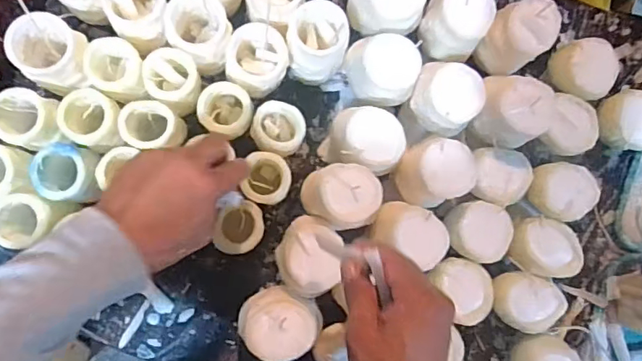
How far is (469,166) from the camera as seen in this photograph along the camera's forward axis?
0.521m

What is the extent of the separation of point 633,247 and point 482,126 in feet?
0.826

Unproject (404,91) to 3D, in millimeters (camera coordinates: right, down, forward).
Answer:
(91, -97, 539)

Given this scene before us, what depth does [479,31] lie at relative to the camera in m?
0.531

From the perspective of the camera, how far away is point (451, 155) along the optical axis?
0.515 meters

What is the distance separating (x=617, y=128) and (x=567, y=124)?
0.195ft

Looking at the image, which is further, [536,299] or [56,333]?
[536,299]

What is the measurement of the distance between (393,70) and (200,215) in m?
0.262

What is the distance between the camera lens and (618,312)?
1.998 feet

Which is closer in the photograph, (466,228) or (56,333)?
(56,333)

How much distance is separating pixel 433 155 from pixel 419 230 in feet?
0.255

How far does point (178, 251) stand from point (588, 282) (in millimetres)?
509

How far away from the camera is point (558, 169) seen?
56.5 centimetres

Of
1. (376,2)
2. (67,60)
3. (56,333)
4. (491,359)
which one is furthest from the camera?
(491,359)

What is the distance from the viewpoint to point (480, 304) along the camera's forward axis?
0.547 meters

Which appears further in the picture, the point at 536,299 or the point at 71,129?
the point at 536,299

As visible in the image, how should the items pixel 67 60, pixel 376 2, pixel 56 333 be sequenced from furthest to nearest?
pixel 376 2 → pixel 67 60 → pixel 56 333

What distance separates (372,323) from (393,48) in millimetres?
283

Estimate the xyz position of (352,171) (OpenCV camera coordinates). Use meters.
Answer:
(0.033, -0.010, 0.508)

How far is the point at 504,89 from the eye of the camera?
529 millimetres

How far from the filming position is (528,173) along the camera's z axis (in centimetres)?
56.4

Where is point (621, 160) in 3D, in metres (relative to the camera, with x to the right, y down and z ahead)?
(0.386, -0.025, 0.628)

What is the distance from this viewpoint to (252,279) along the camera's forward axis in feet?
1.948
